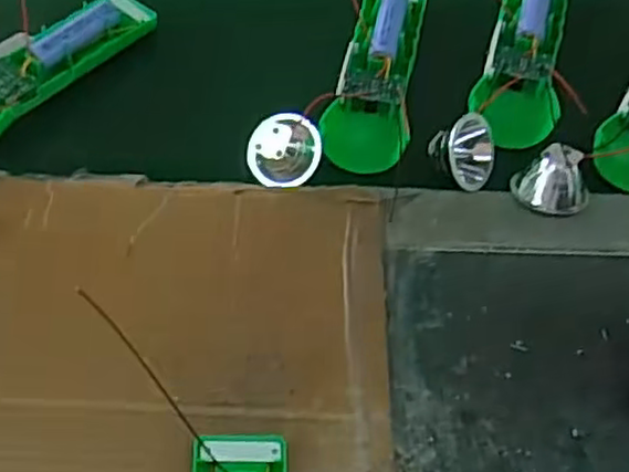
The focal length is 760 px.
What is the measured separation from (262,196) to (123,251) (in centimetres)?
8.1

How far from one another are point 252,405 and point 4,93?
0.230 m

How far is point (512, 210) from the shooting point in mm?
430

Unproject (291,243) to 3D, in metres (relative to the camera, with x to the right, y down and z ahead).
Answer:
(-0.013, 0.004, 0.405)

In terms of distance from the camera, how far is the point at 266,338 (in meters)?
0.384

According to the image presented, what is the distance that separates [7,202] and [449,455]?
0.265 m

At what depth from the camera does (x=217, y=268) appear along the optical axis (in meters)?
0.398

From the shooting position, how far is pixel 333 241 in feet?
1.332

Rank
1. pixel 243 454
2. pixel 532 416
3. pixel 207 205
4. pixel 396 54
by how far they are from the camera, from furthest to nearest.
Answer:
pixel 396 54
pixel 207 205
pixel 532 416
pixel 243 454

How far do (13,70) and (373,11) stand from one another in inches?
8.59

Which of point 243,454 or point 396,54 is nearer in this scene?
point 243,454

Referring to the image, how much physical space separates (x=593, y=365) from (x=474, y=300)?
0.210ft

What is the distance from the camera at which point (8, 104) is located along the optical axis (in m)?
0.424

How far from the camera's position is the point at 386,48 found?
0.448 m

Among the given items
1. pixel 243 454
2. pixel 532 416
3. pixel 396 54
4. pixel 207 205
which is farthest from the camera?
pixel 396 54

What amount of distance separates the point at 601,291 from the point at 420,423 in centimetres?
11.8

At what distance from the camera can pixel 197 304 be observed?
1.279ft

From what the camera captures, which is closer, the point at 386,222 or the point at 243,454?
the point at 243,454

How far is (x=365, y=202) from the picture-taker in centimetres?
41.9

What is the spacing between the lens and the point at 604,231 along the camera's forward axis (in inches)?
16.33

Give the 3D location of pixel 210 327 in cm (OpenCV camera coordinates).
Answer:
(-5.3, 4.7, 38.5)

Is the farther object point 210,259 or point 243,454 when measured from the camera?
point 210,259

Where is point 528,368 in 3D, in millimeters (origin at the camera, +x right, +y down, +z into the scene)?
(105, 66, 384)
